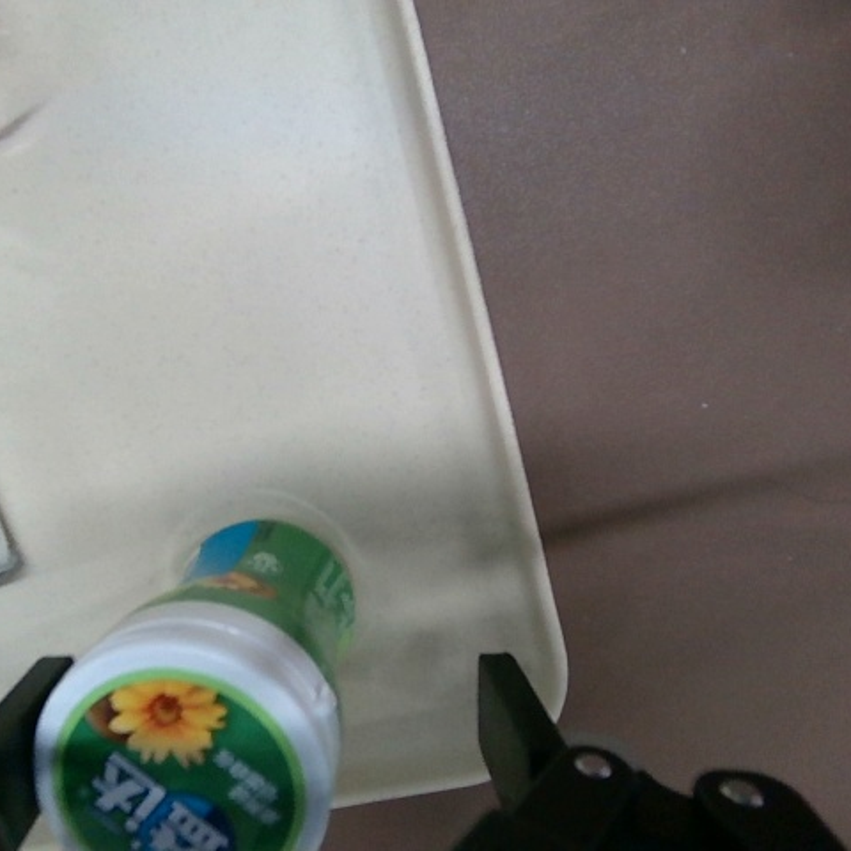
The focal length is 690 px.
How far do I need to slide sideways to line up with the sunflower label near 197,734? No need to be exact. Answer in a sentence.
=> The TCP must translate sideways to align with the sunflower label near 197,734, by 1 cm to the left.
For the gripper to line up with the large flat beige rectangular tray near 197,266, what vertical move in the tool frame is needed? No need to be exact. Answer in a sentence.
=> In the end effector frame, the vertical misalignment between the approach axis and the large flat beige rectangular tray near 197,266 is 9 cm up.
Tell me whether the large flat beige rectangular tray near 197,266 sits left of the fingers. Answer yes or no.
=> yes
if the hand moves 10 cm straight ahead, does it still fall short of the large flat beige rectangular tray near 197,266
Answer yes or no.
=> no
